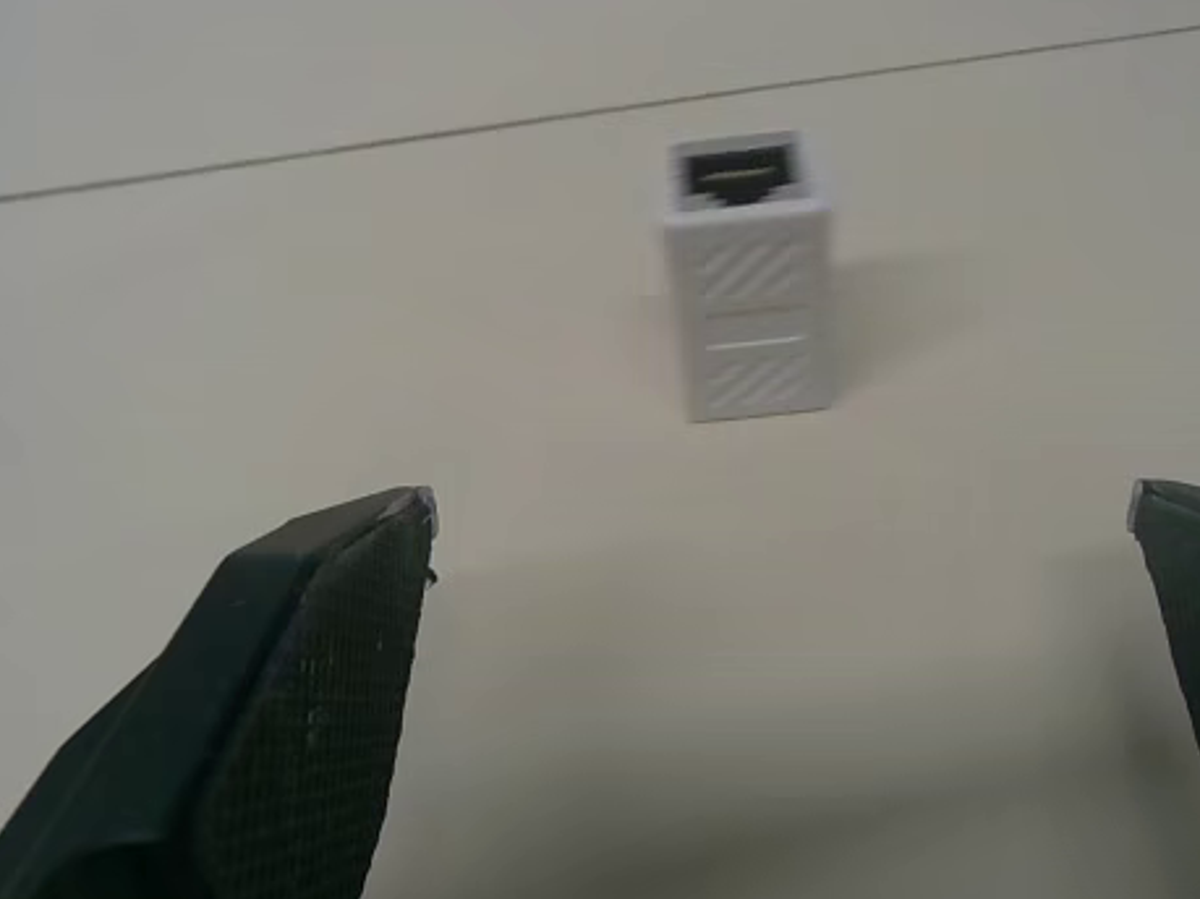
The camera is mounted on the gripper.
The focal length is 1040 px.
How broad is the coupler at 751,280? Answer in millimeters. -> approx. 19mm
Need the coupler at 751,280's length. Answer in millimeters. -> approx. 38mm
